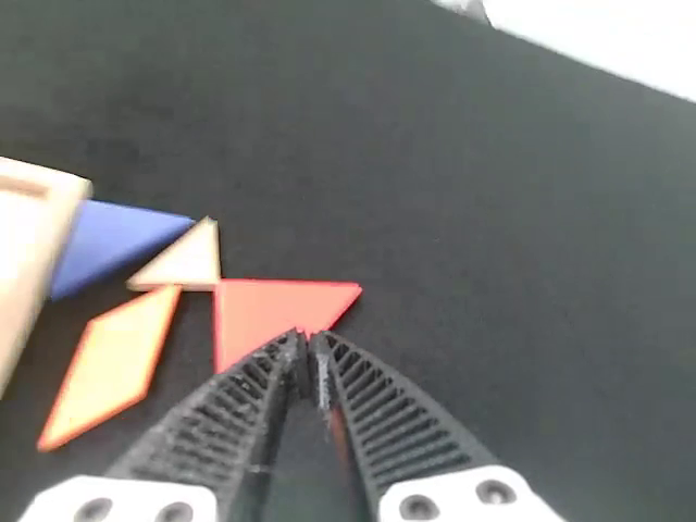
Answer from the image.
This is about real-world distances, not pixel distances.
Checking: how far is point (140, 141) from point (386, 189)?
12.8 centimetres
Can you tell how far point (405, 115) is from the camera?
30.5 centimetres
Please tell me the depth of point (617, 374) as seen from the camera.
25.5 centimetres
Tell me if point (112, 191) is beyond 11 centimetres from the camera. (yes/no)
Yes
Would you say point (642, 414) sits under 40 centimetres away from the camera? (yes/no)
Yes
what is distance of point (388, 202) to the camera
26.8 centimetres
